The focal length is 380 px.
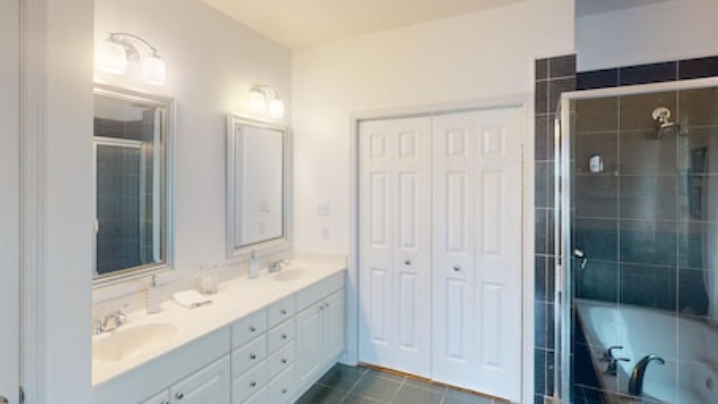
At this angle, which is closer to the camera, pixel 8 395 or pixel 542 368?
pixel 8 395

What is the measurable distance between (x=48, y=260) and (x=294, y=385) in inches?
68.7

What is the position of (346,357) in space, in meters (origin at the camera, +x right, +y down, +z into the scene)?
(-0.12, 1.23, 3.08)

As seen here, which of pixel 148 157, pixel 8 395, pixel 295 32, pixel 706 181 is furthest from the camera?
pixel 295 32

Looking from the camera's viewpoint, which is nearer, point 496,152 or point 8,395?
point 8,395

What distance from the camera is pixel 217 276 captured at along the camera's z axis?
2.34 metres

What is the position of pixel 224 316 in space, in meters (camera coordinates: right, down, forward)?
(-0.69, 0.57, 1.87)

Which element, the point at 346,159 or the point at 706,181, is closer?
the point at 706,181

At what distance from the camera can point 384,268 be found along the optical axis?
9.81 ft

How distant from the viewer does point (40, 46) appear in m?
0.98

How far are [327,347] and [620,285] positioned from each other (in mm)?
1928

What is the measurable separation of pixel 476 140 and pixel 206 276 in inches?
78.1

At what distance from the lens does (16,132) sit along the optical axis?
953mm

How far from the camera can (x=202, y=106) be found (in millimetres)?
2223

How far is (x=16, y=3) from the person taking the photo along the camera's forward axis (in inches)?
37.0

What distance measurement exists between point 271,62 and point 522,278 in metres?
2.37

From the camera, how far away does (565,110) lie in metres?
2.25

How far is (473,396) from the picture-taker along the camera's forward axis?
8.95 feet

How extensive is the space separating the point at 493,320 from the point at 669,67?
1978 mm

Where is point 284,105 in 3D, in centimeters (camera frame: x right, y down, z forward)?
(-63, -80, 301)

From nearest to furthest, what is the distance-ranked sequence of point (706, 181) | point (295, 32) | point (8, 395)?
point (8, 395), point (706, 181), point (295, 32)

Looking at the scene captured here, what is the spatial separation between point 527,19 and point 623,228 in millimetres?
1428

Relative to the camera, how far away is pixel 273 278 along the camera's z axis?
2.67 meters
